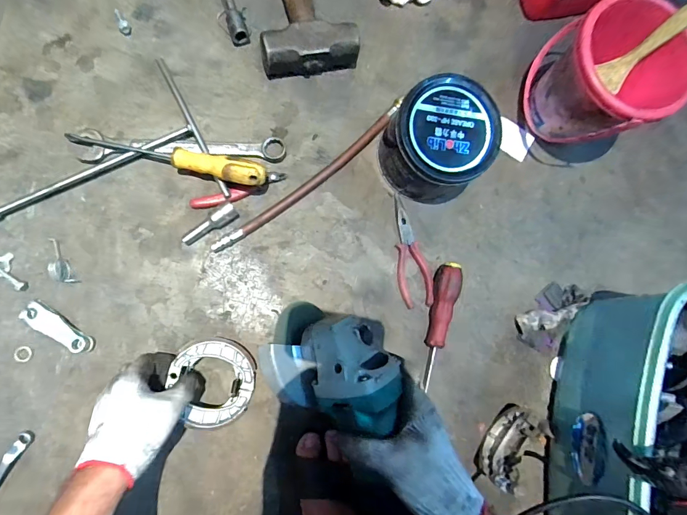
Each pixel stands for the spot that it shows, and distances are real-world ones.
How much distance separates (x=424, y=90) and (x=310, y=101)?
16.0 cm

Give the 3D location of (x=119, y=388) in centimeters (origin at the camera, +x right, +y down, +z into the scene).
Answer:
(-22.1, 13.0, 35.1)

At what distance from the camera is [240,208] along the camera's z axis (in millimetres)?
486

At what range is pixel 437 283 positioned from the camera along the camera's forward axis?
51.3 cm

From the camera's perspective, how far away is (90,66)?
1.573 feet

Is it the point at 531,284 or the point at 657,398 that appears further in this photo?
the point at 531,284

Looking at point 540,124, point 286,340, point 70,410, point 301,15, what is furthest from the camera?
point 540,124

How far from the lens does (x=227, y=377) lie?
465 mm

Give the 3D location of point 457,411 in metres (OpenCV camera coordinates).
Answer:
(0.154, 0.212, 0.517)

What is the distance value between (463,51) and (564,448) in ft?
1.866

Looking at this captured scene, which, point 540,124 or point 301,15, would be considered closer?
point 301,15

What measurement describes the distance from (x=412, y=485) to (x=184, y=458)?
295 mm

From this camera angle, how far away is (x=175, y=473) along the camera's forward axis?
0.434 meters

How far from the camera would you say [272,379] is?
34.1 cm

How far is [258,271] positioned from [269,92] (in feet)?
0.804

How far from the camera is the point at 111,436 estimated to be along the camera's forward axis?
321 millimetres

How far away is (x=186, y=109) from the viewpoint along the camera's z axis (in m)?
0.488

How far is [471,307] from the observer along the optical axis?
535mm

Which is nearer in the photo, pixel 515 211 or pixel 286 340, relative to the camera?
pixel 286 340

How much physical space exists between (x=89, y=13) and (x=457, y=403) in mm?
711

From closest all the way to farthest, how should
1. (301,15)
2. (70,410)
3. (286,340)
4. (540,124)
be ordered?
(286,340), (70,410), (301,15), (540,124)

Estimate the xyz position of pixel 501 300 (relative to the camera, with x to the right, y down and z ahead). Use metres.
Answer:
(0.219, 0.063, 0.542)

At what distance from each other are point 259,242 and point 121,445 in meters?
0.270
